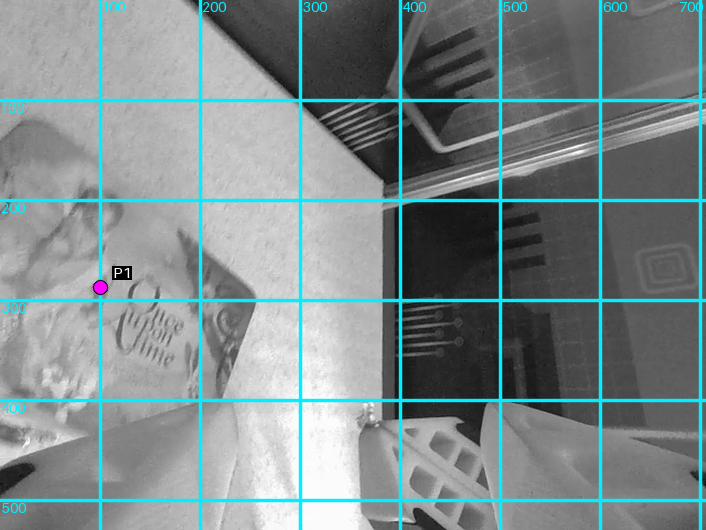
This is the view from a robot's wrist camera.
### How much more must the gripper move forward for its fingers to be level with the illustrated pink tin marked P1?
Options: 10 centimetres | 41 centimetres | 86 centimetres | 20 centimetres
20 centimetres

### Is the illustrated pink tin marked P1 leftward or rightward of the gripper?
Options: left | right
left

